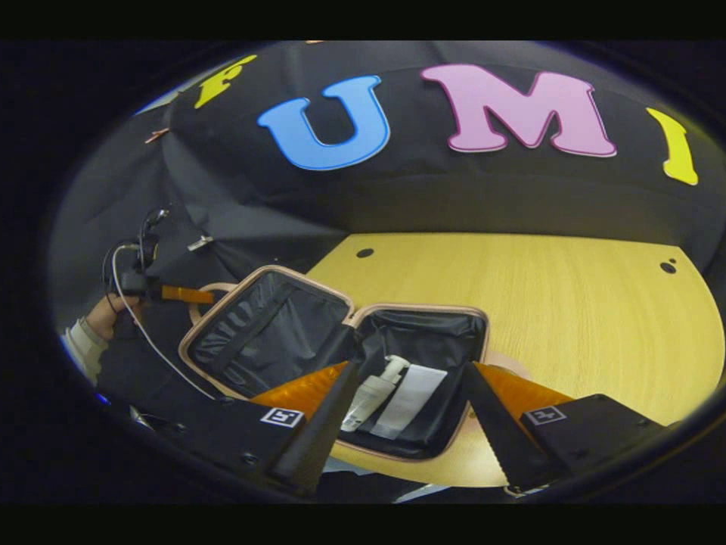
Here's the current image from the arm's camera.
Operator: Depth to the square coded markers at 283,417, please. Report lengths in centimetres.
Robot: About 6.9 centimetres
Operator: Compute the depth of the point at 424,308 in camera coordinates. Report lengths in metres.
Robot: About 0.334 metres
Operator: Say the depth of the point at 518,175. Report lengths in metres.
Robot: About 0.383 metres
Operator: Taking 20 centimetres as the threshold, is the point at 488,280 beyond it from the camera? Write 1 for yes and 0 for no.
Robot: 1
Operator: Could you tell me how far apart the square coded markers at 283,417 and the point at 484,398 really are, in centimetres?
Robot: About 10.1 centimetres
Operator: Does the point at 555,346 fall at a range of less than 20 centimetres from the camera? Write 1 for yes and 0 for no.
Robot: 0
